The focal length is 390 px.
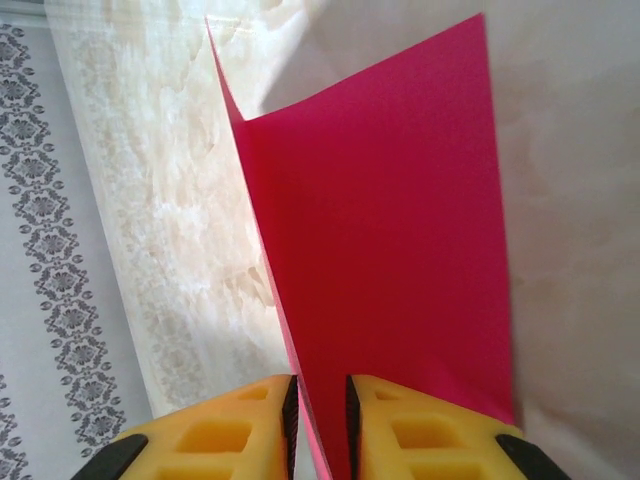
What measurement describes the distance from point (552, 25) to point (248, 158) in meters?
0.108

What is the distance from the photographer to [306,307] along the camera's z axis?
0.466 feet

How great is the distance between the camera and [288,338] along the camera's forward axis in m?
0.171

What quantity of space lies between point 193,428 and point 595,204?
8.2cm

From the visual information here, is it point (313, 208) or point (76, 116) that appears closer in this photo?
point (313, 208)

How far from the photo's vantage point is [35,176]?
592 mm

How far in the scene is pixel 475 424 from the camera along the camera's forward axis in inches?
2.60

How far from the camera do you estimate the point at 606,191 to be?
0.068 m

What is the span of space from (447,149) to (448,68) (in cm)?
1.8

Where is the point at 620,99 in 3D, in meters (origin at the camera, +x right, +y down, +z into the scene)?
(0.049, -0.024, 0.064)

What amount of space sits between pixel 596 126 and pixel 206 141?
0.177 metres

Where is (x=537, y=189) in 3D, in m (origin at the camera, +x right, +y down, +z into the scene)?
(0.043, -0.011, 0.078)

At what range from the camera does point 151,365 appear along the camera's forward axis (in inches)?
20.20

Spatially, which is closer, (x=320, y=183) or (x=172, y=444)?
(x=172, y=444)

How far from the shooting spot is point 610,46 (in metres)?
0.064

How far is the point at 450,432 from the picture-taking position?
0.068 meters

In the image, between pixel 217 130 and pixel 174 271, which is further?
pixel 174 271

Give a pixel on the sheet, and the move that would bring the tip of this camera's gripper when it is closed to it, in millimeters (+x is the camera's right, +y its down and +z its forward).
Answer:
(400, 250), offset (21, -34, 12)
